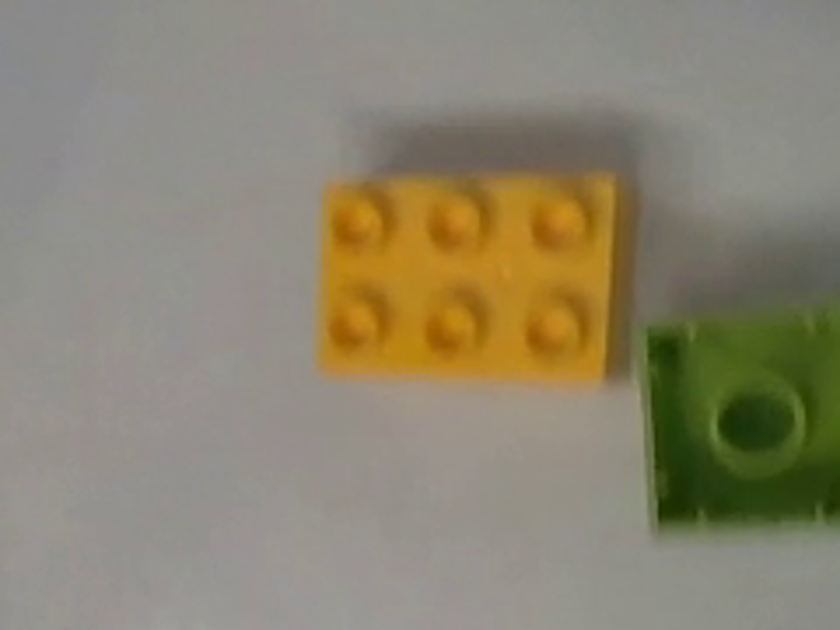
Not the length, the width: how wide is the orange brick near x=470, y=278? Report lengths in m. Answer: About 0.032 m.
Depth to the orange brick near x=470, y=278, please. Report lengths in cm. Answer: About 21.6 cm.
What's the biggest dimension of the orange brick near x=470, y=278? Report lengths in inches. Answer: About 1.9 in.
